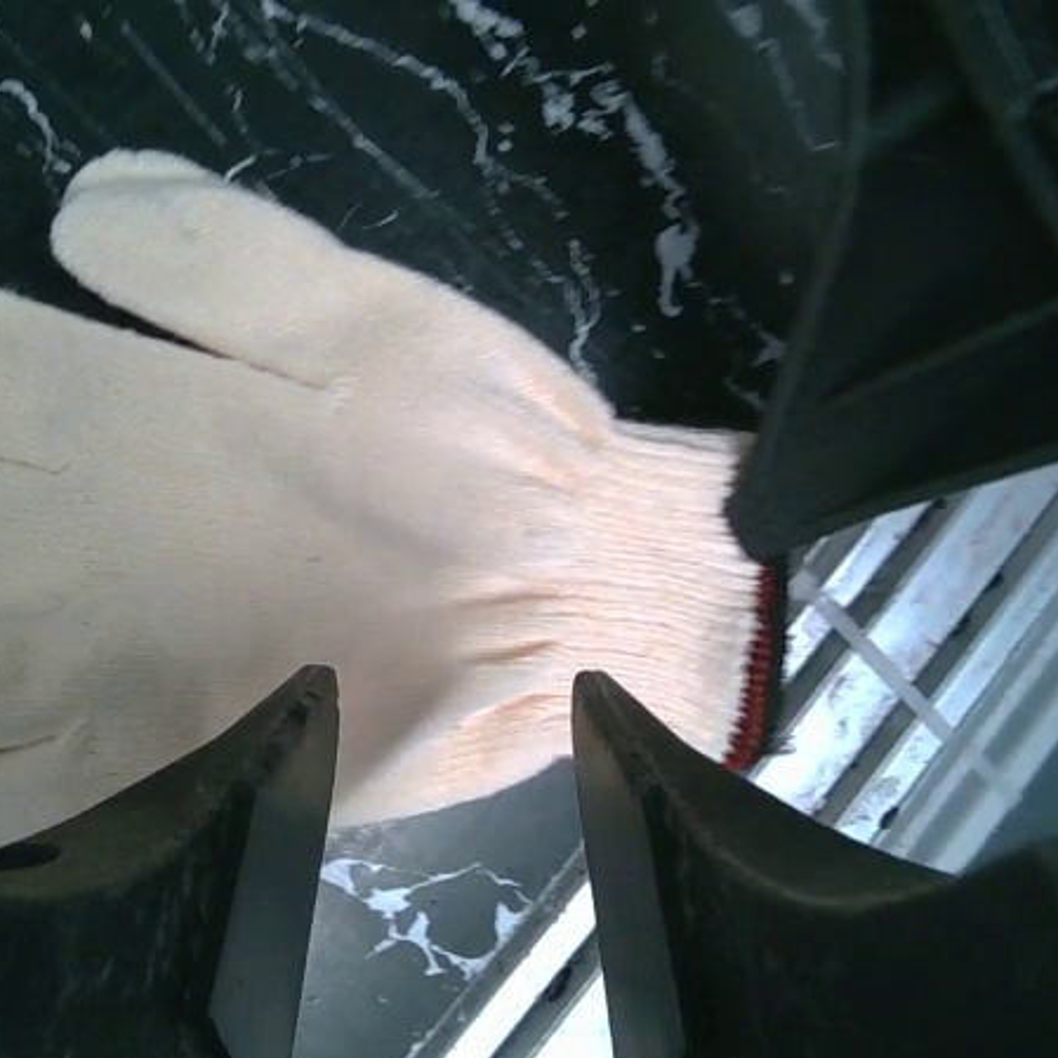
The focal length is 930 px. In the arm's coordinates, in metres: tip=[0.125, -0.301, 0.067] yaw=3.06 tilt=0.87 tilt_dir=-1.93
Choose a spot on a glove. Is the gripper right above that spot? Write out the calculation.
Glove: pixel (17, 611)
Spot straight below the gripper: (395, 657)
Error right in the picture ≈ -0.071 m
Error up in the picture ≈ 0.010 m
Picture right, in the arm's axes = (cos(yaw), sin(yaw)) = (cos(3.06), sin(3.06)) = (-0.997, 0.082)
Picture up, in the arm's axes = (-sin(yaw), cos(yaw)) = (-0.082, -0.997)
Move = error right × picture right + error up × picture up = -0.071 × (-0.997, 0.082) + 0.010 × (-0.082, -0.997) = (0.070, -0.016) m
Goal = tip + move = (0.125, -0.301) + (0.070, -0.016) = (0.195, -0.317) m
Distance to move = √(0.070² + (-0.016)²) = 0.072 m
Lined up (within 0.02 m)? 0.072 ≥ 0.02, so no
